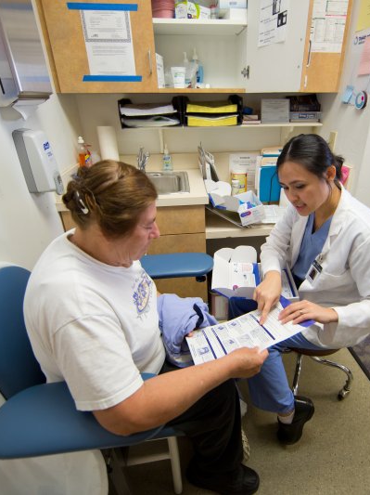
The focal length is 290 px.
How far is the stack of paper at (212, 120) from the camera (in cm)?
184.6
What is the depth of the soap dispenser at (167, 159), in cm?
205.3
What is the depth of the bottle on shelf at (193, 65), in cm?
188.7
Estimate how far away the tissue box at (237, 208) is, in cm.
173.7
